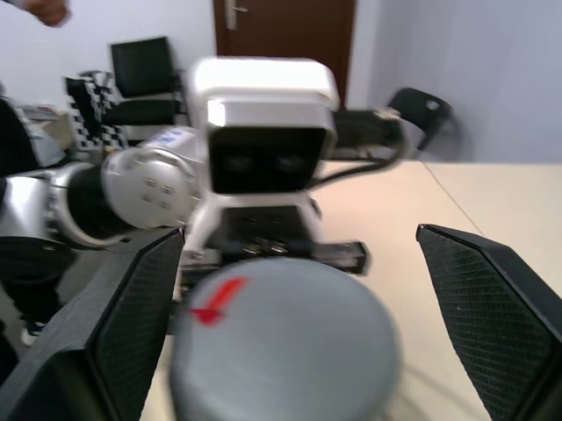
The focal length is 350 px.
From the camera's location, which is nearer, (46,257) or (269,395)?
(269,395)

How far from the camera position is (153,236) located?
0.280 ft

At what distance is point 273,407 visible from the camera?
0.062 meters

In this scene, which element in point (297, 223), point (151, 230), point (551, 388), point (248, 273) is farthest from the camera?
point (151, 230)

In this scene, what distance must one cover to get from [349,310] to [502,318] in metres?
0.029

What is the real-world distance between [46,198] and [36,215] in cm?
1.4

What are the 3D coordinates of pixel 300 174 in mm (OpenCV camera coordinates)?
(10, -14, 132)

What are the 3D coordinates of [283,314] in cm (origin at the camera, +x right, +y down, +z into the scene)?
(0.2, 2.2, 7.3)

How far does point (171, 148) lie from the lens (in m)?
0.210

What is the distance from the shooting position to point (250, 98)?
0.353 feet

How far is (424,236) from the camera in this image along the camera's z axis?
0.100m

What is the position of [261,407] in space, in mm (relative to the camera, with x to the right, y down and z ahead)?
(-3, 36, 62)

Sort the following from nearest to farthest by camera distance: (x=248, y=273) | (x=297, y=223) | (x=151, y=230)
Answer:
(x=248, y=273) < (x=297, y=223) < (x=151, y=230)

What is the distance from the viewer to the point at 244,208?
0.463ft

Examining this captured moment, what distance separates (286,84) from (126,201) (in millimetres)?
151

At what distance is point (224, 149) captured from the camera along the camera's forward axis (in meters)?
0.113

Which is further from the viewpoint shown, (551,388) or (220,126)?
(220,126)

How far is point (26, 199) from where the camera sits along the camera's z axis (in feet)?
0.798

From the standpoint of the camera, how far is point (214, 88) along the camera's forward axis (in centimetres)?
10.5

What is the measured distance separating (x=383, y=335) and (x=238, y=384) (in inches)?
1.27

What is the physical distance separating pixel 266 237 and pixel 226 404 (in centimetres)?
7.2

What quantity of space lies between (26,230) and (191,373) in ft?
0.753

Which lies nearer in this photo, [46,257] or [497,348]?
[497,348]
